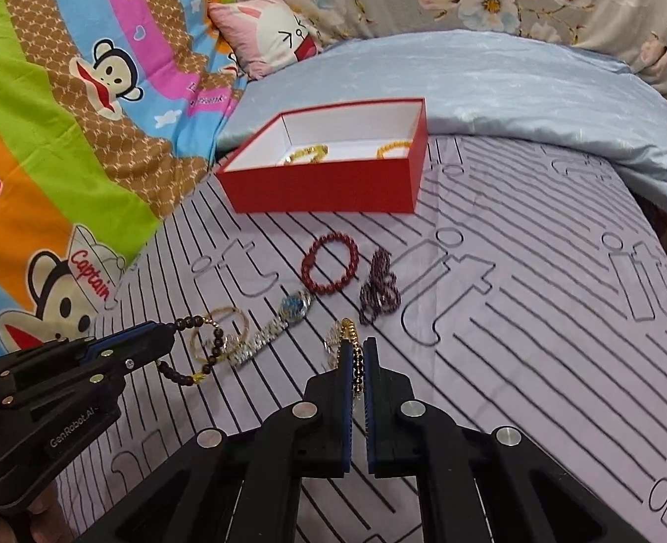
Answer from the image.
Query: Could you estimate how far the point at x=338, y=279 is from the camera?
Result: The depth is 269 mm.
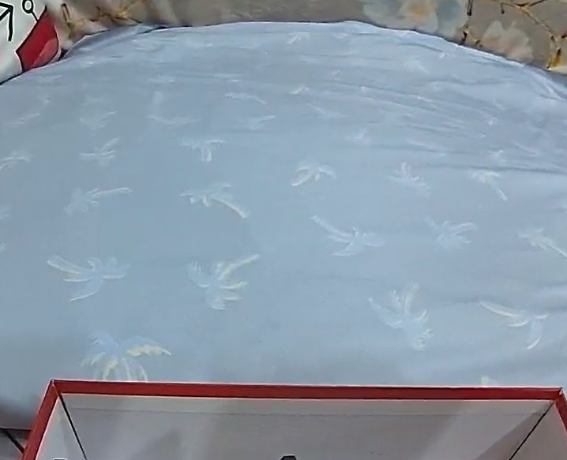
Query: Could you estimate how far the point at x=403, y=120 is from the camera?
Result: The depth is 556 mm.
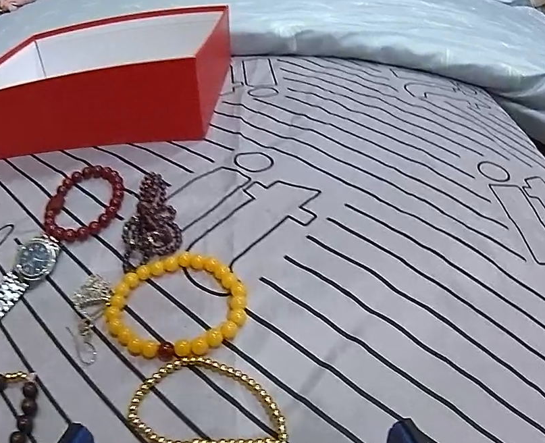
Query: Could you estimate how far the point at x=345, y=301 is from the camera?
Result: The depth is 194 mm.
